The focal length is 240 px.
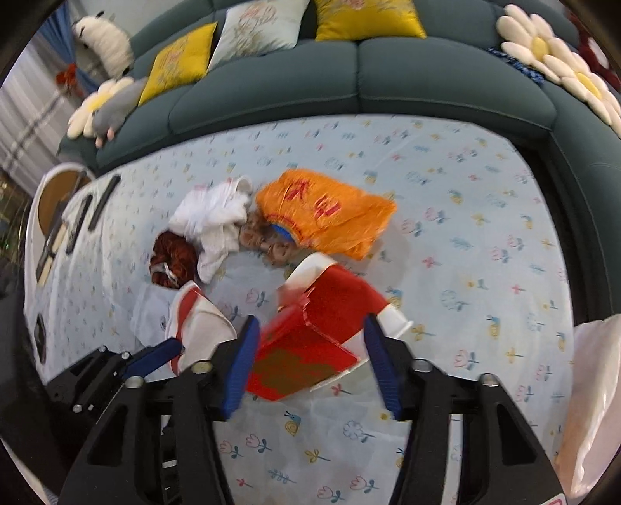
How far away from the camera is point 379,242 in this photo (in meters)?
0.22

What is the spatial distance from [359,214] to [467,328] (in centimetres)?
13.8

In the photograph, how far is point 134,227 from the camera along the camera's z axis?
1.029ft

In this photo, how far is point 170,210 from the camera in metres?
0.30

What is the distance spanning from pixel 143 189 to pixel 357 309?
1.412 feet

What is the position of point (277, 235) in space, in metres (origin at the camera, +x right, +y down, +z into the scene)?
(-0.034, -0.026, 0.237)

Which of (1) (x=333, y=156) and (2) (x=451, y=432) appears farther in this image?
(1) (x=333, y=156)

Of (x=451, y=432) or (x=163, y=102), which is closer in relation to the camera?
(x=451, y=432)

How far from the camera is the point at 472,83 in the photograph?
0.43 meters

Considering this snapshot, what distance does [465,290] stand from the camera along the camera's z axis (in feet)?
0.59

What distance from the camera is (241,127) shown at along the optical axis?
0.70 m

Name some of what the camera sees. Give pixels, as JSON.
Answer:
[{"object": "white trash bag", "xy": [594, 389]}]

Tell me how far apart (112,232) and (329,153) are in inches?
15.80

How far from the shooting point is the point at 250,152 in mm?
319

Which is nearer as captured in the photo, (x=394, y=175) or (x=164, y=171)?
(x=394, y=175)

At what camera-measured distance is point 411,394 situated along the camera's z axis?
0.224ft

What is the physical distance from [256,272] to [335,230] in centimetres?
9.0

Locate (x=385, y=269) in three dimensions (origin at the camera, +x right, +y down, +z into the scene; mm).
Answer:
(64, 7, 206)
